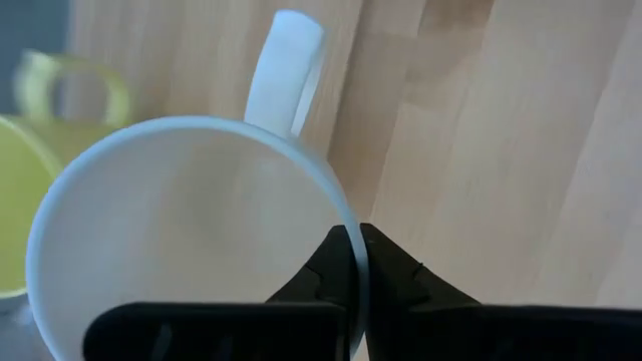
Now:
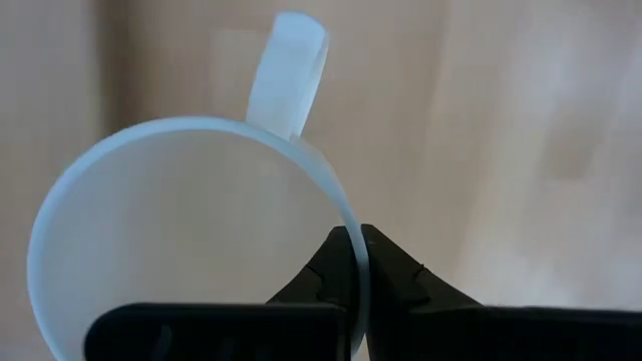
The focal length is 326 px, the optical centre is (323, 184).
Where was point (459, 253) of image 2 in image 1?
hidden
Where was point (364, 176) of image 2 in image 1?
[506, 233]
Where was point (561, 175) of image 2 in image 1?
out of view
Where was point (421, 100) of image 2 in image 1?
[571, 176]
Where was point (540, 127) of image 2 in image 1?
out of view
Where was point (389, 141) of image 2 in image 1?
[535, 207]
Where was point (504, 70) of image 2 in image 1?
out of view
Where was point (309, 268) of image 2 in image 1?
on the gripper
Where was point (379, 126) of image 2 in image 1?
[527, 192]
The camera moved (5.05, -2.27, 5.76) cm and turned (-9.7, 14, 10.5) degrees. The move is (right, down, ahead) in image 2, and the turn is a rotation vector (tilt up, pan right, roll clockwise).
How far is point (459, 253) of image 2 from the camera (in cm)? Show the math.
In image 1: hidden, so can't triangulate
Depth ≈ 25.5 cm
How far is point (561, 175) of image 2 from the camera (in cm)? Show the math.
In image 1: out of view, so can't triangulate
Depth ≈ 25.1 cm
